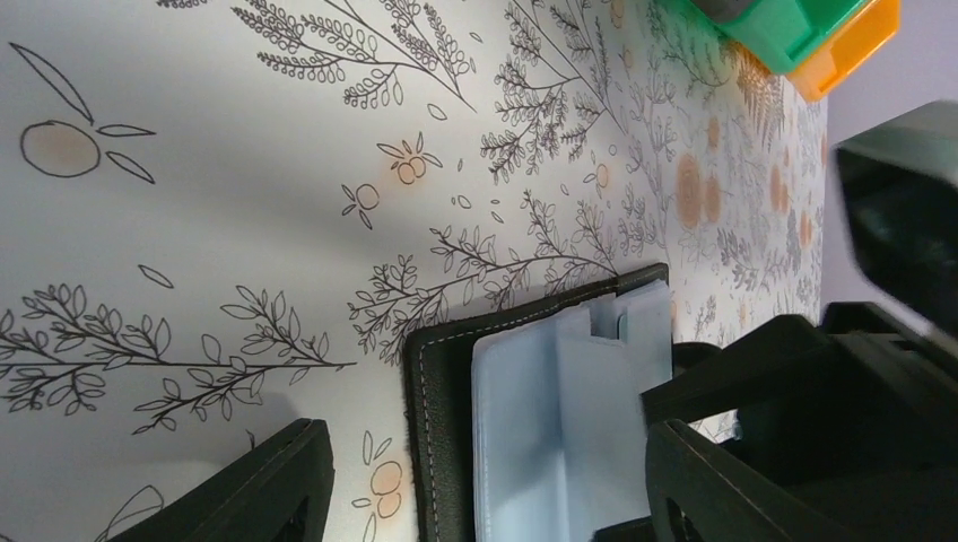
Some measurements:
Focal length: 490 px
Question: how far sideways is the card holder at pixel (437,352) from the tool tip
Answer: left: 1.3 cm

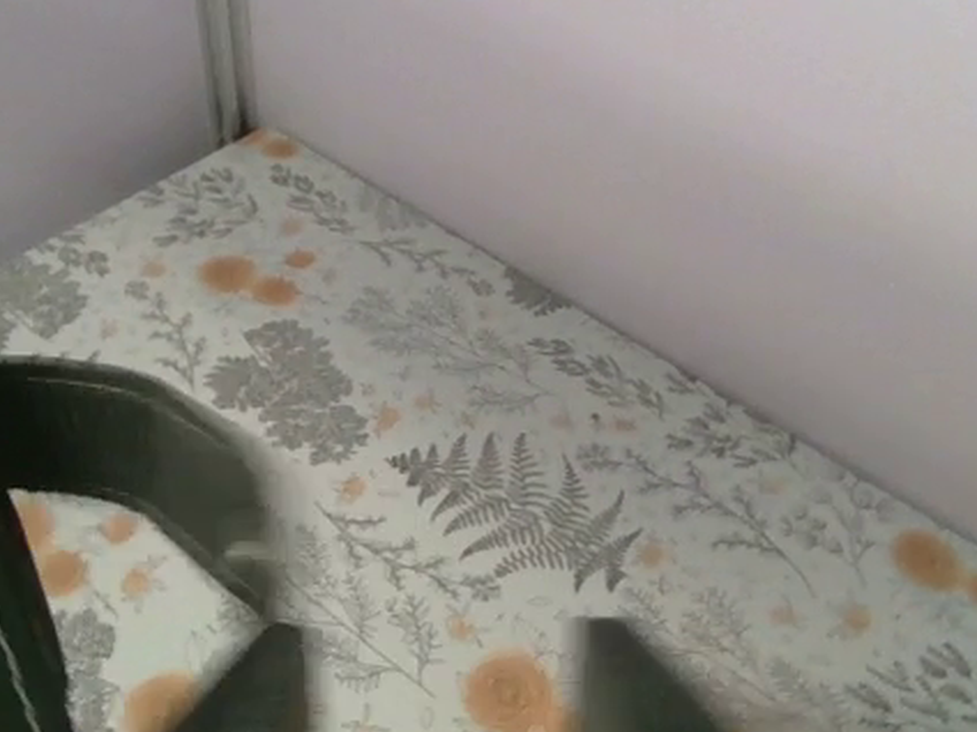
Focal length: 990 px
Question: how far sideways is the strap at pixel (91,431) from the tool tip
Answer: left: 4.4 cm

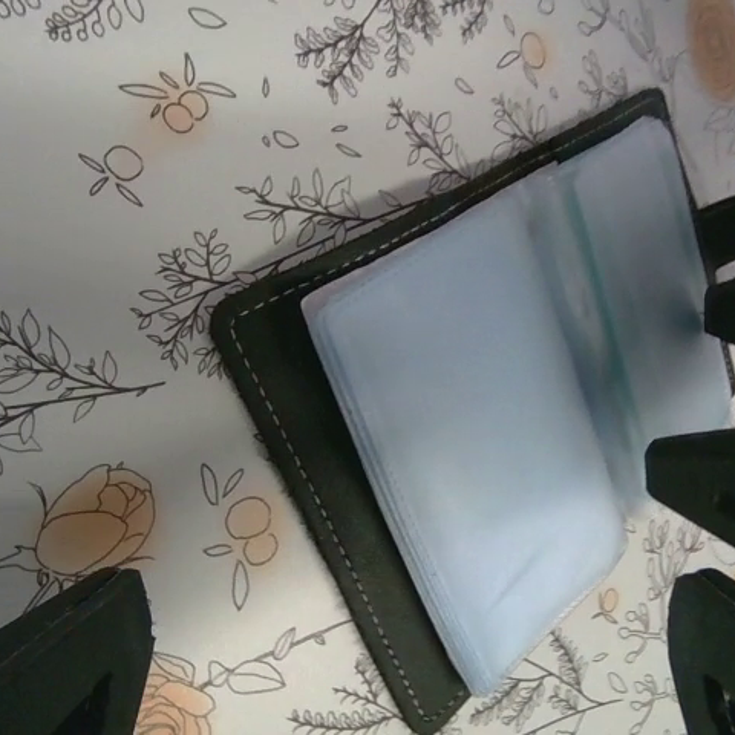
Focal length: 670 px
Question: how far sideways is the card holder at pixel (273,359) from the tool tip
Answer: left: 2.5 cm

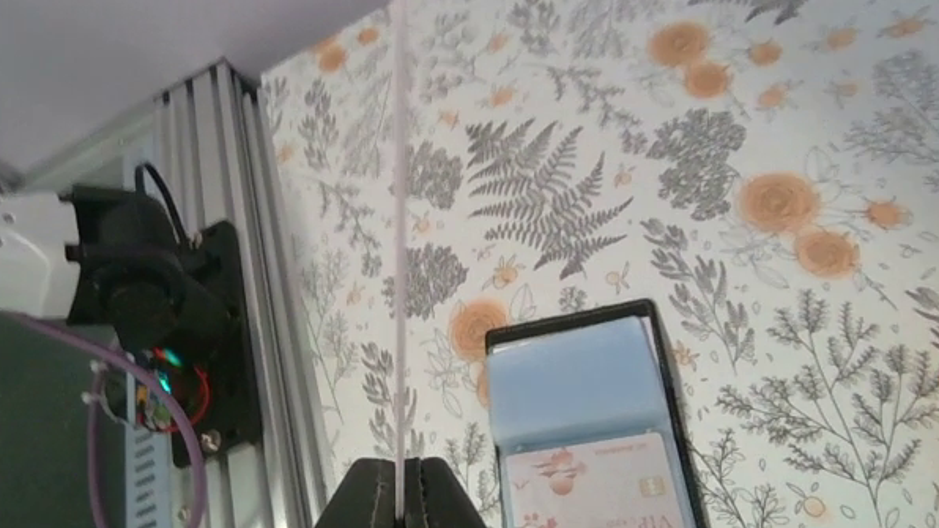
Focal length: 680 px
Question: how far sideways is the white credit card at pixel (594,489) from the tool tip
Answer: right: 9.9 cm

